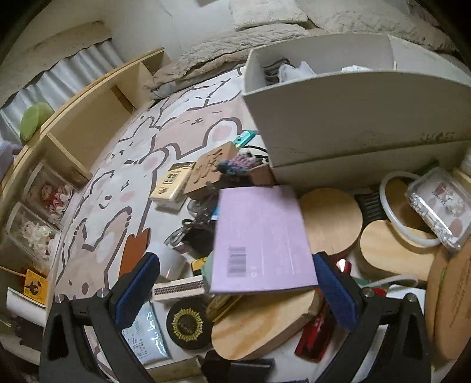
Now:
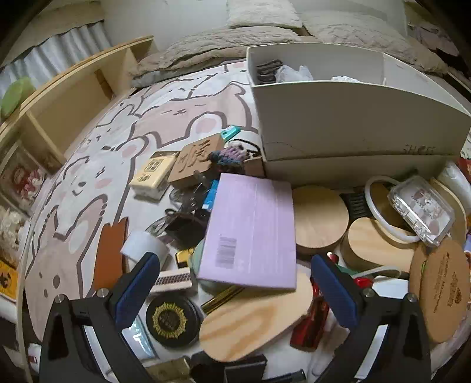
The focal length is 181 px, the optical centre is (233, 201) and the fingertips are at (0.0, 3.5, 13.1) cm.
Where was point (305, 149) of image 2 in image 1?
[309, 151]
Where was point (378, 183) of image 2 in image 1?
[395, 179]
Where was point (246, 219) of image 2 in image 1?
[254, 228]
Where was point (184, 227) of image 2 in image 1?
[198, 237]
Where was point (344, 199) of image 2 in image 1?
[358, 200]
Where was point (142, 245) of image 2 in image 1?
[160, 256]
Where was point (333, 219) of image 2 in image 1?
[345, 224]
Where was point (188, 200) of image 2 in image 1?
[202, 210]
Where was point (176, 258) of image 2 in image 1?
[191, 266]
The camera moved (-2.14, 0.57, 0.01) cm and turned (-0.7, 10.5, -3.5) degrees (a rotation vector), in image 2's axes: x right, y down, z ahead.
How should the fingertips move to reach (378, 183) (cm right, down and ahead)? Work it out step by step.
In image 1: (395, 179)
Lens distortion: too large to triangulate
Depth by eye ≈ 14.6 cm
Right of the camera ≈ 15.4 cm
Down from the camera ≈ -2.0 cm
From the fingertips = (right, down, depth) − fingertips = (15.4, -2.0, 14.6) − (0.0, 3.5, 13.1) = (15.4, -5.5, 1.5) cm
Between the fingers? no
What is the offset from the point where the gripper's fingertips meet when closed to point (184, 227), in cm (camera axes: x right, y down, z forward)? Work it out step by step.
In image 1: (198, 237)
Lens distortion: small
Without the rotation = (198, 237) rotated by (0.7, -10.5, 3.5) degrees = (160, 233)
Shift in x = 160 − 184 = -24 px
Pixels from centre = 160 − 233 = -73 px
Depth = (focal length × move right − pixels from centre × move ahead) / shift = (181 × (-2.14) − (-73) × 0.01) / (-24) = (-387.34 − (-0.73)) / (-24) = -386.61 / (-24) = 16.1 cm
Right of the camera = (x − centre x) × depth / focal length = (184 − 233) × 16.1 / 181 = -4.4 cm
Down from the camera = (y − centre y) × depth / focal length = (227 − 201) × 16.1 / 181 = 2.3 cm
From the fingertips = (right, down, depth) − fingertips = (-4.4, 2.3, 16.1) − (0.0, 3.5, 13.1) = (-4.4, -1.2, 3.0) cm
Between the fingers? no
